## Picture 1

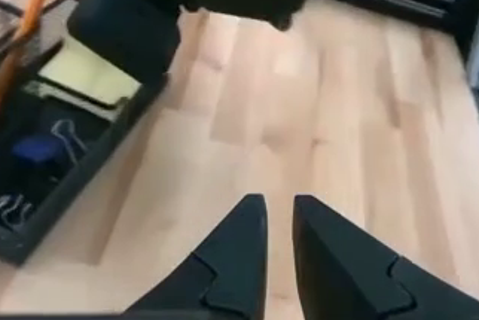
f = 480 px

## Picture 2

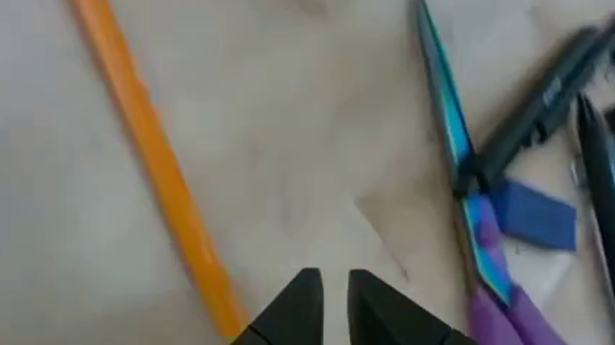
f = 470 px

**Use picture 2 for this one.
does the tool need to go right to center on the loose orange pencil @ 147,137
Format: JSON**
{"result": false}

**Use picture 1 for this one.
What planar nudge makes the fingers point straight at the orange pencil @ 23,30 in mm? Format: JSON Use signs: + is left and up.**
{"left_mm": 140, "up_mm": 14}

